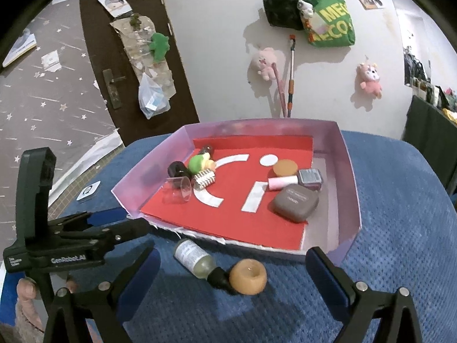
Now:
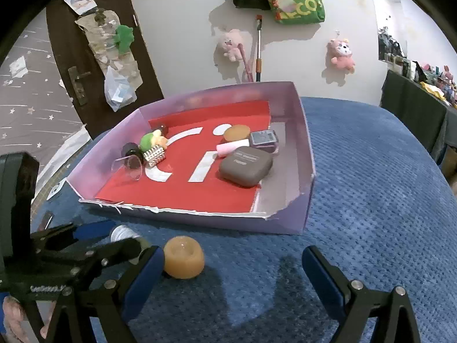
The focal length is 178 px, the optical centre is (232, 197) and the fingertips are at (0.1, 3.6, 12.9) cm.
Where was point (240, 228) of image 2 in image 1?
[291, 259]
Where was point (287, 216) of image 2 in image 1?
[334, 255]
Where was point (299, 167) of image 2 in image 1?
[340, 206]
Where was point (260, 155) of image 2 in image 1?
[309, 194]
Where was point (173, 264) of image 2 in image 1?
[241, 282]
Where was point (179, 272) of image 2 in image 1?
[245, 289]
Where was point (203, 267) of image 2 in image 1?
[264, 286]
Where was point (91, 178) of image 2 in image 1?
[135, 191]
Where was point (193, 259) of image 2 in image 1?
[258, 279]
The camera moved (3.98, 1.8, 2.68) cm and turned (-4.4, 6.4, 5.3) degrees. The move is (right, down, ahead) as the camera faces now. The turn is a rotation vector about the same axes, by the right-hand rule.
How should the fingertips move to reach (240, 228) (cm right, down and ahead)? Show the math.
Same point in image 1: (291, 259)
Lens distortion: too large to triangulate
Estimated depth ~ 14.5 cm
Right of the camera = (x - centre x) * depth / focal length = (240 - 232) * 14.5 / 178 = 0.7 cm
Down from the camera = (y - centre y) * depth / focal length = (228 - 197) * 14.5 / 178 = 2.5 cm
Offset = (right, down, depth) - fingertips = (0.7, 2.5, 14.5) - (0.1, 3.6, 12.9) = (0.6, -1.1, 1.6) cm
If I closed now, would that point be between the fingertips? no
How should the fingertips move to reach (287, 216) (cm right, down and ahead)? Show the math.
Same point in image 1: (334, 255)
Lens distortion: too large to triangulate
Estimated depth ~ 11.7 cm
Right of the camera ~ 3.8 cm
Down from the camera ~ 1.3 cm
Offset = (right, down, depth) - fingertips = (3.8, 1.3, 11.7) - (0.1, 3.6, 12.9) = (3.7, -2.3, -1.2) cm
If I closed now, would that point be between the fingertips? no
